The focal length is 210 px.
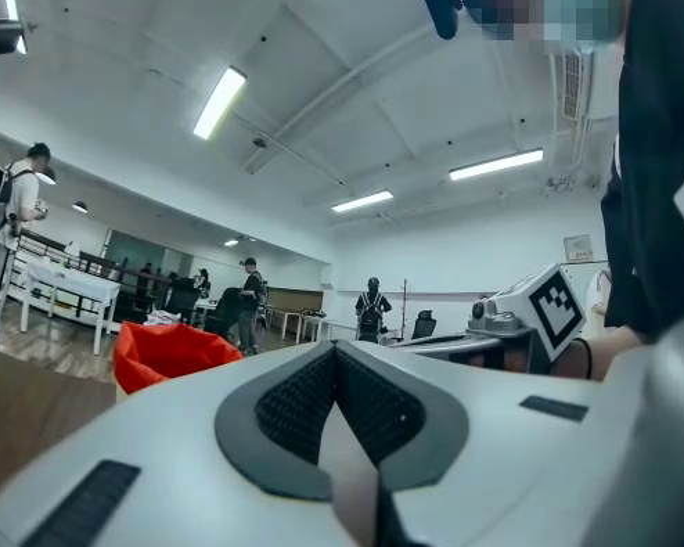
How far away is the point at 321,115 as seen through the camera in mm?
2310

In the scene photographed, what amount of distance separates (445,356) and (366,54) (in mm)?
2762

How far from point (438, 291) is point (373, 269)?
1473mm

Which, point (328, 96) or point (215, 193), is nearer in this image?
point (328, 96)

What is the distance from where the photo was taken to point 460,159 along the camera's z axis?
267.6 cm

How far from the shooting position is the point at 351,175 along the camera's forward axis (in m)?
3.617

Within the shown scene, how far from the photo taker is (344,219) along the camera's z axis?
16.588 ft

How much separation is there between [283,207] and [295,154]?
1.723m

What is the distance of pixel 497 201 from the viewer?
10.481ft

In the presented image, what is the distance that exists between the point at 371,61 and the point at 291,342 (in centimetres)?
513.6

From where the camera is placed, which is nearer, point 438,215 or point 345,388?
point 345,388

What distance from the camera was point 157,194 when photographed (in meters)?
2.491

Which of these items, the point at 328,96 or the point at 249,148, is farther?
the point at 249,148

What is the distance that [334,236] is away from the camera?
5.345 m

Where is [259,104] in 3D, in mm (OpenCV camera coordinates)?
(-1152, -2351, 2212)

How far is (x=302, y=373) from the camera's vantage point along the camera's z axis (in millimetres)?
88

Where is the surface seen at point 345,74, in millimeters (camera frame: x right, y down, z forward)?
(80, -2310, 1778)

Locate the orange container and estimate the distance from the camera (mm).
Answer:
(168,351), 282 mm
